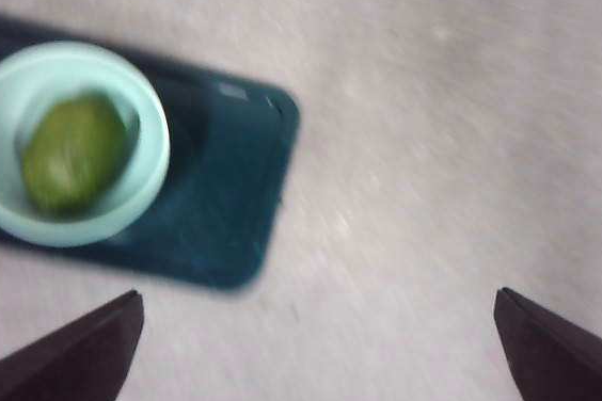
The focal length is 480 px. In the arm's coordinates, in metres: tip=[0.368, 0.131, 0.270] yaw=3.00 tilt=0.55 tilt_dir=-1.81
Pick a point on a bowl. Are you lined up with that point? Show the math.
Bowl: at (149, 164)
Where the gripper would land: (297, 283)
Error right in the image ≈ -0.101 m
Error up in the image ≈ 0.079 m
Image right, in the arm's axes = (cos(yaw), sin(yaw)) = (cos(3.00), sin(3.00)) = (-0.990, 0.141)
Image up, in the arm's axes = (-sin(yaw), cos(yaw)) = (-0.141, -0.990)
Move = error right · image right + error up · image up = -0.101 · (-0.990, 0.141) + 0.079 · (-0.141, -0.990) = (0.089, -0.092) m
Goal = tip + move = (0.368, 0.131) + (0.089, -0.092) = (0.457, 0.039) m
Distance to move = √(0.089² + (-0.092)²) = 0.128 m
Lined up (within 0.02 m)? 0.128 ≥ 0.02, so no
